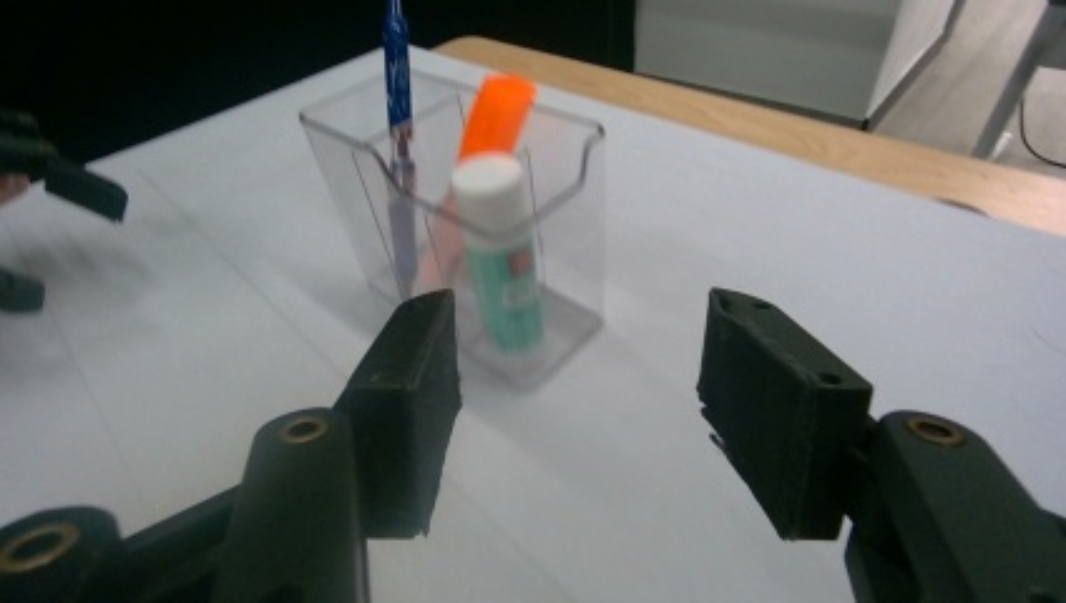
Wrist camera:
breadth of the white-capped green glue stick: 23 mm
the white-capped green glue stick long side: 81 mm
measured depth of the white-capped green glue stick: 183 mm
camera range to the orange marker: 213 mm
